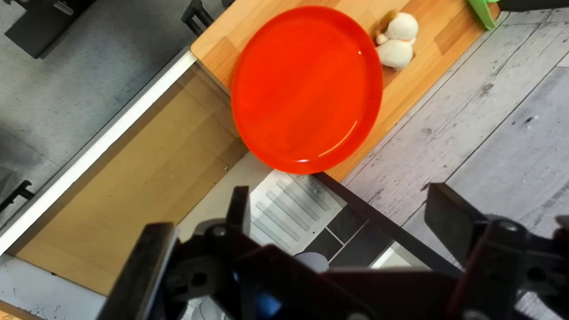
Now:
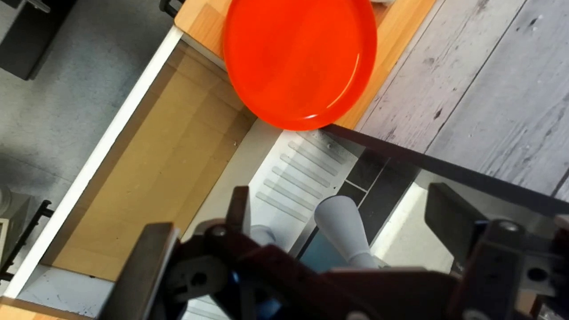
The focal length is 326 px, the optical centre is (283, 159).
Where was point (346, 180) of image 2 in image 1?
[326, 227]
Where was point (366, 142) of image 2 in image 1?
[349, 197]
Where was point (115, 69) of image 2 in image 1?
[126, 64]
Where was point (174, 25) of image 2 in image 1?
[190, 50]
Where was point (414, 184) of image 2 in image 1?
[390, 249]
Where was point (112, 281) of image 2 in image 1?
[74, 281]
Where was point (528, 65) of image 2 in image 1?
[516, 161]
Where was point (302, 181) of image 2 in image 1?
[283, 220]
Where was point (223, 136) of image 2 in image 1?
[216, 158]
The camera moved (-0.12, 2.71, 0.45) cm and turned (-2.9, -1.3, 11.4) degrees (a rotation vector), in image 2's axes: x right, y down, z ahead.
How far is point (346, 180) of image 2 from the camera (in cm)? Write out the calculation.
Match in image 1: (326, 227)
Lens distortion: small
With the camera's turn undone = (326, 227) rotated by (2.9, 1.3, -11.4) degrees = (344, 200)
Shift in y = 200 - 180 = 20 px
Pixels from centre = 200 - 159 = 41 px
Depth = (focal length * move down - pixels from centre * move ahead) / shift = (326 * 2.71 - 41 * 0.45) / 20 = (883.46 - 18.45) / 20 = 865.01 / 20 = 43.3 cm
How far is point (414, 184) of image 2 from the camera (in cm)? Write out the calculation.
Match in image 1: (390, 249)
Lens distortion: small
With the camera's turn undone = (390, 249) rotated by (2.9, 1.3, -11.4) degrees = (411, 209)
Shift in y = 209 - 184 = 25 px
Pixels from centre = 209 - 159 = 50 px
Depth = (focal length * move down - pixels from centre * move ahead) / shift = (326 * 2.71 - 50 * 0.45) / 25 = (883.46 - 22.5) / 25 = 860.96 / 25 = 34.4 cm
